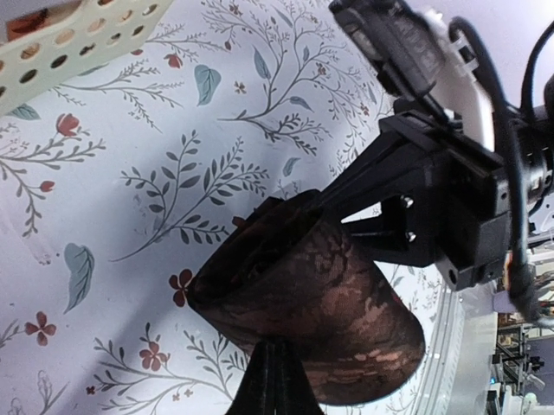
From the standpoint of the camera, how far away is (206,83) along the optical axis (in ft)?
0.56

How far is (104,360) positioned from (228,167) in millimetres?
118

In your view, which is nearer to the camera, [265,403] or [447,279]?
[265,403]

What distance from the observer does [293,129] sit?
8.48 inches

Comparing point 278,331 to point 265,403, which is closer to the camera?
point 265,403

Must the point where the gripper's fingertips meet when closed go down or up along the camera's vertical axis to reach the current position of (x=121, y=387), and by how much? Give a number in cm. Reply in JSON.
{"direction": "down", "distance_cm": 2.5}

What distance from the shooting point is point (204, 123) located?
0.16 meters

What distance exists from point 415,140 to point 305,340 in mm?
104

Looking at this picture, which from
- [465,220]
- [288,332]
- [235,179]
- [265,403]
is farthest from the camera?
[235,179]

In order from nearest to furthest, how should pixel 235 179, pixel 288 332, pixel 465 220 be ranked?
pixel 288 332 < pixel 465 220 < pixel 235 179

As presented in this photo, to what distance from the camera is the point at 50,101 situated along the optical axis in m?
0.10

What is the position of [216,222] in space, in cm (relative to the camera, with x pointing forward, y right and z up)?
(15.1, -3.0, -1.0)

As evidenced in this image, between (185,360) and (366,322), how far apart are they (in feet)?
0.28

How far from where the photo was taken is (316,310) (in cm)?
8.6

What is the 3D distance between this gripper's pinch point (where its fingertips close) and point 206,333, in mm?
50

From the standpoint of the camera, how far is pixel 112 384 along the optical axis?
94 mm

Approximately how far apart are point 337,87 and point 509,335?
401.5 centimetres

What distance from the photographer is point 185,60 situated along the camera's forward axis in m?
0.16

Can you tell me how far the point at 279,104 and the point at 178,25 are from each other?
0.09m

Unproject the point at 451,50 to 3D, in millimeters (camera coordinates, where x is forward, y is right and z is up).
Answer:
(93, 71, 61)

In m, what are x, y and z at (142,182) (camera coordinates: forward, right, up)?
(0.129, -0.062, 0.010)

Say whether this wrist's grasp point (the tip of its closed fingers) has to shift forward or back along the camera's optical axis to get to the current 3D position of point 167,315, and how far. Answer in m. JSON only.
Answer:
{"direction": "forward", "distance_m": 0.027}

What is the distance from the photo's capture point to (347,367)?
0.288 feet

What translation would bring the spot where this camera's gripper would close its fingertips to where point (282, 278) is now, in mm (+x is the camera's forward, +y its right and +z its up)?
(-9, 2, 30)

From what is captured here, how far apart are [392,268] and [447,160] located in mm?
172

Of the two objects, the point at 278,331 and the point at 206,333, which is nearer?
the point at 278,331

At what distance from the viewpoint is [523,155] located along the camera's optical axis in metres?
0.12
